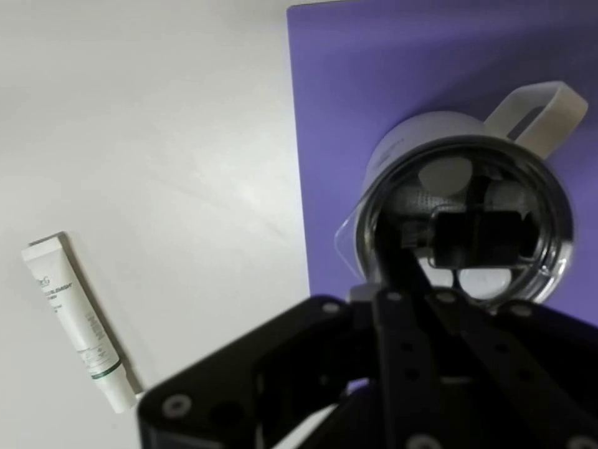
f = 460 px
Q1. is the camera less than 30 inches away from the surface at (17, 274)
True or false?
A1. True.

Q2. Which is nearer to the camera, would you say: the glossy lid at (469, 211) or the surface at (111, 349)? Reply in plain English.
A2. The glossy lid at (469, 211) is the nearer one.

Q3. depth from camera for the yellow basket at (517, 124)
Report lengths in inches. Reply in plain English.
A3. There isn't a yellow basket in this view.

